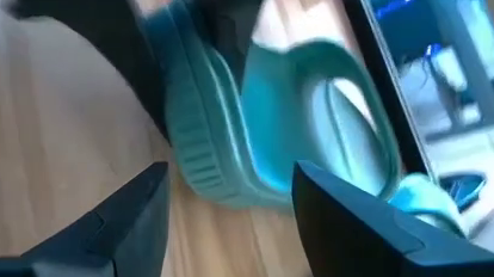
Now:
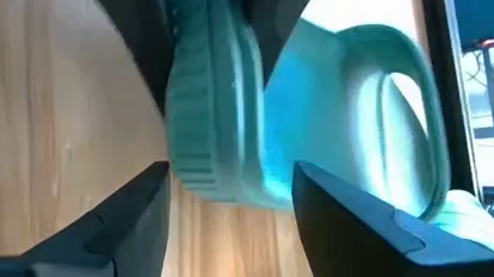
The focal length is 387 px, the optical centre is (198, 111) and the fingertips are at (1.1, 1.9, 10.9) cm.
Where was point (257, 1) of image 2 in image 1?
[219, 31]
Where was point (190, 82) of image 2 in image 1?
[183, 101]
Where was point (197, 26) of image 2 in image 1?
[178, 58]
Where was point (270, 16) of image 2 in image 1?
[232, 39]
